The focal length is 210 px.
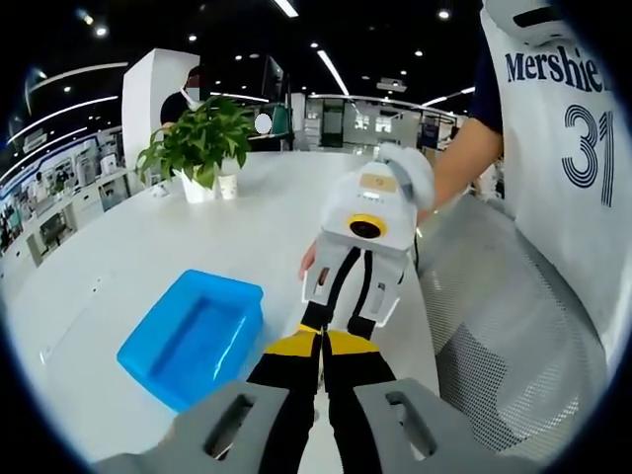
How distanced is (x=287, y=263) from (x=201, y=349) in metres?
0.203

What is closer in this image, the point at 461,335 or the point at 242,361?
the point at 242,361

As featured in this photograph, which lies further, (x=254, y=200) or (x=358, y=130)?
(x=358, y=130)

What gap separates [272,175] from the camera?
89.2cm

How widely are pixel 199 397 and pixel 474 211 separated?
451mm

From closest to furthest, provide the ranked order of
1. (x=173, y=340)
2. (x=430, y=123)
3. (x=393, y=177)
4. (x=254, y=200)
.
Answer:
1. (x=393, y=177)
2. (x=173, y=340)
3. (x=254, y=200)
4. (x=430, y=123)

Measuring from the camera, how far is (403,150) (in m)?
0.143

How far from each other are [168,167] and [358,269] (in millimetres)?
621

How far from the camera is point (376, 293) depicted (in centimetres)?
16.8

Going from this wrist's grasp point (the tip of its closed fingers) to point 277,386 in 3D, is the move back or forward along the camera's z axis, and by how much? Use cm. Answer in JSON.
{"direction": "back", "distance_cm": 5.8}

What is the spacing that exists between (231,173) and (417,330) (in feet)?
2.111

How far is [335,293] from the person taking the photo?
0.178 m

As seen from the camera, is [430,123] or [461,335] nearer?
[461,335]

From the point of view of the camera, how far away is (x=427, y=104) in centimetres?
443.2

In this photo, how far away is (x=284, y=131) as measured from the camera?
163.4cm

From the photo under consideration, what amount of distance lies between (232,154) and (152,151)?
25.9cm

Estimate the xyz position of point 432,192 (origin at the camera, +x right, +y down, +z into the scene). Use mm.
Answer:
(85, -35, 137)

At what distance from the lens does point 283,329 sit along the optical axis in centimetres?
23.9

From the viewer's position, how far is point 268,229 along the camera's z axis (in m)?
0.458

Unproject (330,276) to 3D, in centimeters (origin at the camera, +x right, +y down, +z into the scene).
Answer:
(1.0, 3.3, 18.1)

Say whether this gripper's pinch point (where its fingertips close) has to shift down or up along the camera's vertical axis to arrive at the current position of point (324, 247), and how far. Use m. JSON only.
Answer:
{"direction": "up", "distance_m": 0.050}

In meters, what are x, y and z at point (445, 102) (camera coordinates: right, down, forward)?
(3.553, -3.804, 4.070)

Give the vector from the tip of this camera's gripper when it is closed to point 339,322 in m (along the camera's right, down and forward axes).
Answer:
(0.023, 0.049, 0.136)

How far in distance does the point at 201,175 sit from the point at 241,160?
0.479 ft

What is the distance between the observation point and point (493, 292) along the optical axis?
19.7cm

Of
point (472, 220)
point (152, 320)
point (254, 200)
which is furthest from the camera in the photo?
point (254, 200)

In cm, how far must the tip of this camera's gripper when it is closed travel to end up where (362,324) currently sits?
5.6
